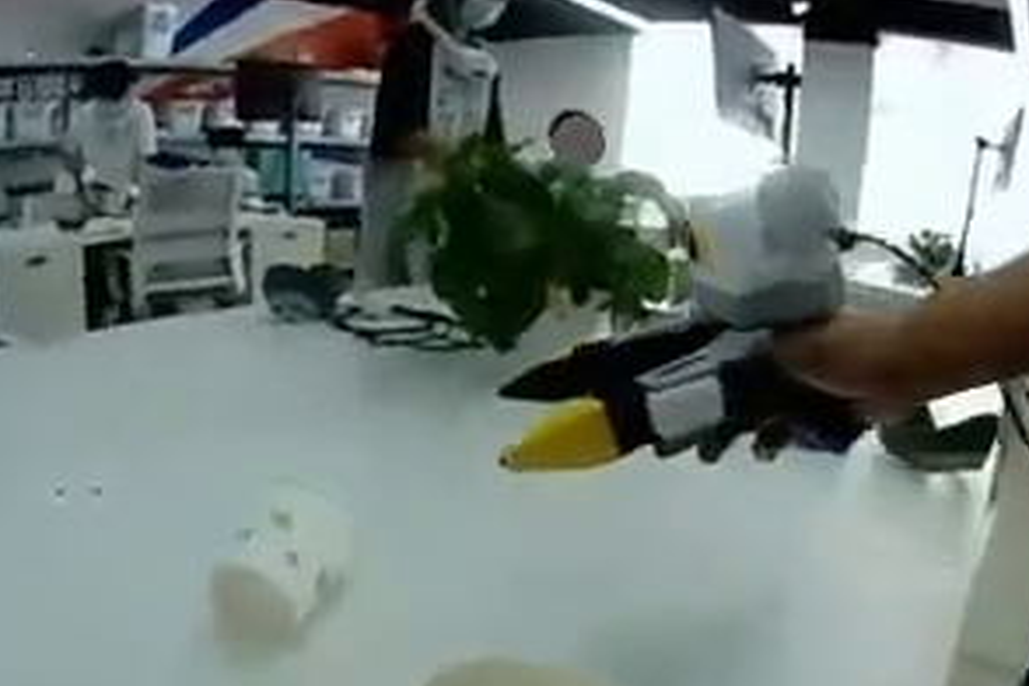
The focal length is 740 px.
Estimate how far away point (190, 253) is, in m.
2.893
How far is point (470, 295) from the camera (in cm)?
88.6
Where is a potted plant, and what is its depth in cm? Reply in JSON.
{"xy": [516, 236], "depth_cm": 79.5}
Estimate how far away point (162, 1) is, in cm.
465.3
